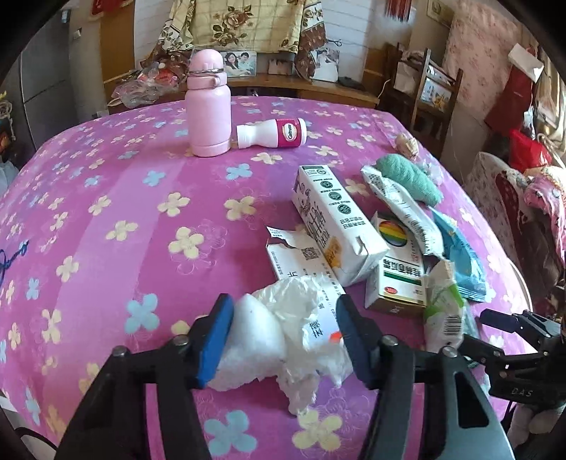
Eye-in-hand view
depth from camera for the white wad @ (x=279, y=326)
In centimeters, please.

11.4 centimeters.

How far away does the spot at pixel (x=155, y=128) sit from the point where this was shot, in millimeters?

393 millimeters.

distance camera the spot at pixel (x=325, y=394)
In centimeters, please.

12.6 centimeters.

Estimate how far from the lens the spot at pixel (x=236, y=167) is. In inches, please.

11.4 inches.

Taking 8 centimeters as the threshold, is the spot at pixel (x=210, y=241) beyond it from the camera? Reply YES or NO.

YES.

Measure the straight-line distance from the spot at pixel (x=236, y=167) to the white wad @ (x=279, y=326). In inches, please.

9.5 inches.

